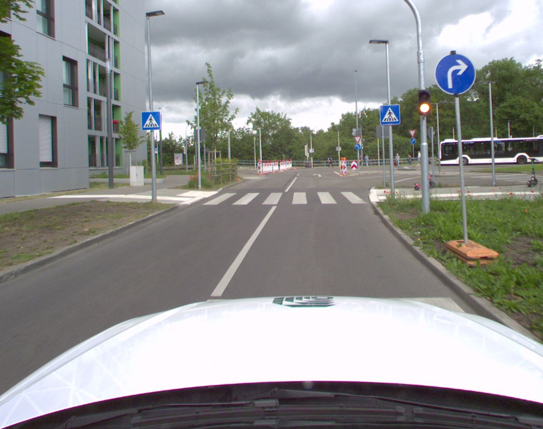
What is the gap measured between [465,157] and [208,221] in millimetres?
39130

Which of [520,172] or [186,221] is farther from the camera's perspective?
[520,172]

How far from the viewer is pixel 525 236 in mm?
6076

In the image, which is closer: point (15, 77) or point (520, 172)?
point (15, 77)

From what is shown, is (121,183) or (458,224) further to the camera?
(121,183)

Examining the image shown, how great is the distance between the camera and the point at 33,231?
25.3 feet

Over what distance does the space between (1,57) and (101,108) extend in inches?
1110

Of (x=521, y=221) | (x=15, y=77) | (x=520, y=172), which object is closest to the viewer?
(x=521, y=221)

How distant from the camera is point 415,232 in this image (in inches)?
271

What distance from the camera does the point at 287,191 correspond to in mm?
16451

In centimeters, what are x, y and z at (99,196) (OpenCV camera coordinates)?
(-625, -72, 1419)

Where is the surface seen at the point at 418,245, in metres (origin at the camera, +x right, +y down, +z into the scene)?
(2.37, 0.47, 5.92)

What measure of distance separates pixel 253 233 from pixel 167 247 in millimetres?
1691

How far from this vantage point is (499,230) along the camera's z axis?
20.1 ft

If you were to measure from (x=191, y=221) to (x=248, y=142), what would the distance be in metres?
62.5

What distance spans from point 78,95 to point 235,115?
8.66 meters

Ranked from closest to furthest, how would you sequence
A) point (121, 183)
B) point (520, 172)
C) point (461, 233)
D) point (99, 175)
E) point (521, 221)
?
point (461, 233)
point (521, 221)
point (121, 183)
point (520, 172)
point (99, 175)

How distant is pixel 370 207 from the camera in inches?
435

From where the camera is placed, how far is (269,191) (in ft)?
56.0

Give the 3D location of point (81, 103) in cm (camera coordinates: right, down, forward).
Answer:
(-914, -535, 1808)

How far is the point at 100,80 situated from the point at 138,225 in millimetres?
29034

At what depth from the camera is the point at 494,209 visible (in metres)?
8.78

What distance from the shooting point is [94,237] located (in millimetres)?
7260
